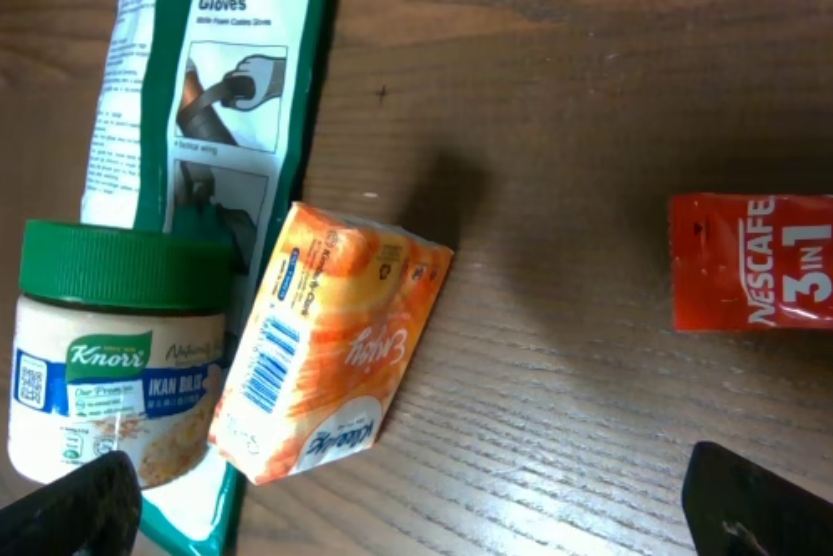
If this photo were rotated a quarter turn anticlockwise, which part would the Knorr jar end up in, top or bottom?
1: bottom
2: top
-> 1
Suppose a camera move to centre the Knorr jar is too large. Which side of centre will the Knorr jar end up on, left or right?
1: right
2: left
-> 1
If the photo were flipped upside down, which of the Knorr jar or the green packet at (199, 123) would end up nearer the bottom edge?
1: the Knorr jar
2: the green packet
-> 2
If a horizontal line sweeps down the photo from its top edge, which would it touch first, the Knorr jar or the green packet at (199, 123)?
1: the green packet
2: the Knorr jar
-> 1
